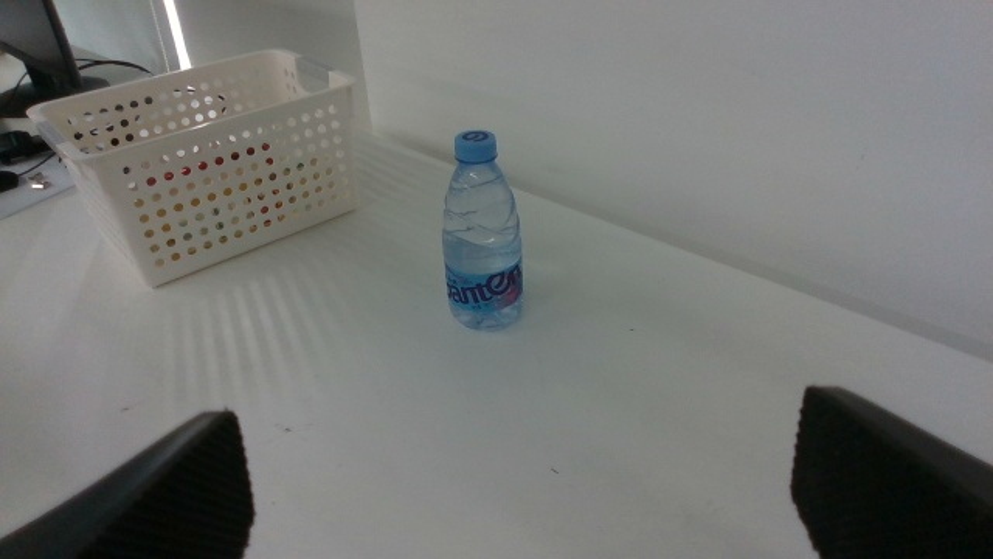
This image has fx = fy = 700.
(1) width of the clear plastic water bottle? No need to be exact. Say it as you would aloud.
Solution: fifty-nine millimetres
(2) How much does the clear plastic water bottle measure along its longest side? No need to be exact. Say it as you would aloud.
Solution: one hundred sixty-three millimetres
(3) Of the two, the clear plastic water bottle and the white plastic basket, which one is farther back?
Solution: the white plastic basket
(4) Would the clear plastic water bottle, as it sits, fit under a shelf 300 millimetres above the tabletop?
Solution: yes
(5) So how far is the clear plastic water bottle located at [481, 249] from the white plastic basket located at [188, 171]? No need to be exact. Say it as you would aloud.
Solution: two hundred ninety-six millimetres
